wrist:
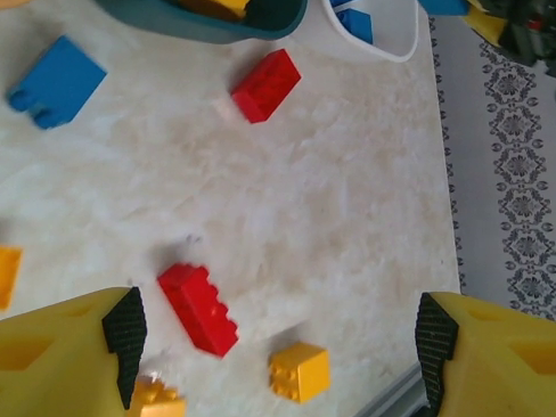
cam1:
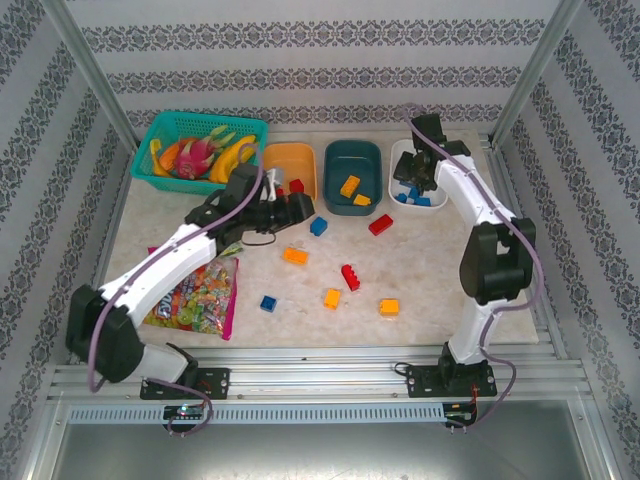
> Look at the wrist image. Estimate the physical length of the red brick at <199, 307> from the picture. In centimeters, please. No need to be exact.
7 centimetres
